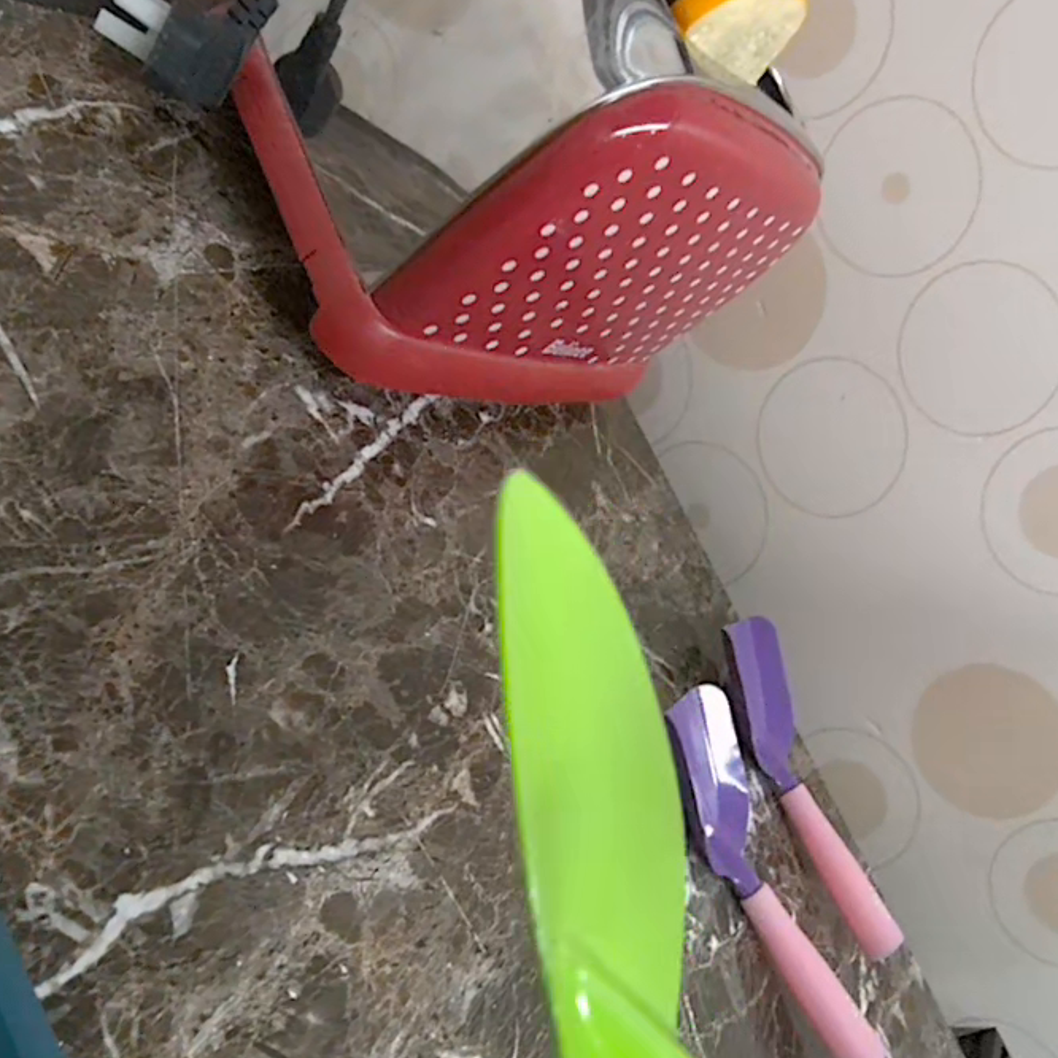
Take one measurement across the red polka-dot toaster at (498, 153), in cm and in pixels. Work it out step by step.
Actual size ≈ 18.0 cm
Opposite edges: (317, 296), (672, 18)
Apparent size = √((672 − 317)² + (296 − 18)²) = 451 px
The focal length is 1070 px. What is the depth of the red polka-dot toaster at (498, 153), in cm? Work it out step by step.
Depth = focal length × actual size / apparent size = 1070 × 18.0 / 451 = 42.7 cm
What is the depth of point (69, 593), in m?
0.329
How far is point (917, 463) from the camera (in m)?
0.724
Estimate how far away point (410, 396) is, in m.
0.524
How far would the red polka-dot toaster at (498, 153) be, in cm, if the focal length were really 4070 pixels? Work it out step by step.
Depth = focal length × actual size / apparent size = 4070 × 18.0 / 451 = 162.4 cm
